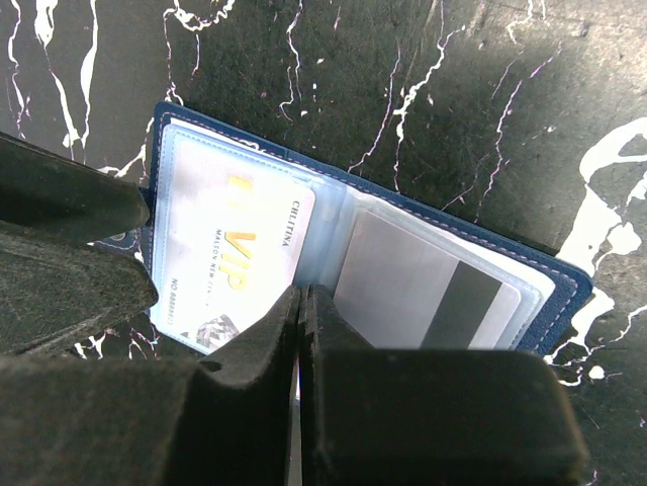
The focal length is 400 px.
What's the remaining forward stroke to the credit card at x=237, y=218, in cm? Tell me briefly.
The credit card at x=237, y=218: 1.9 cm.
gripper axis vs the credit card at x=237, y=218: inside 2 cm?
no
Side offset from my fingertips to the grey VIP card at x=405, y=293, in cm? Tell me briefly.
Best guess: 3.5 cm to the right.
